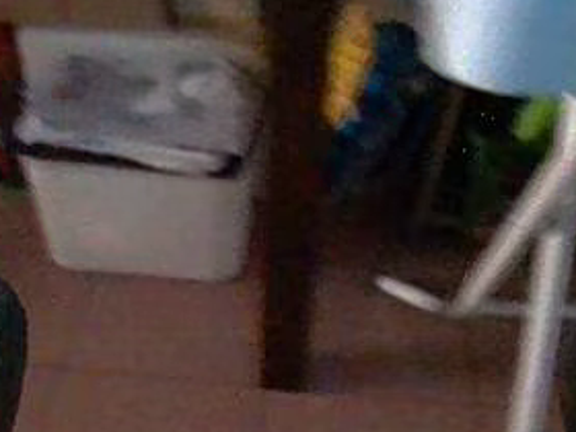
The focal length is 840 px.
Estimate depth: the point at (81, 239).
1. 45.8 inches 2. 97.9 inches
1

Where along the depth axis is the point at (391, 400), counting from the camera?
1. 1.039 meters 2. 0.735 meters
1

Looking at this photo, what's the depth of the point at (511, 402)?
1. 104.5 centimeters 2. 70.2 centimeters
1

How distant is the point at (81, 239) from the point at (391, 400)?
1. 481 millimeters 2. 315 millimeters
1

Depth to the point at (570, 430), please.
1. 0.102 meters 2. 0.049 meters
1

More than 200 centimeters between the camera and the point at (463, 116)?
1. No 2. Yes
1

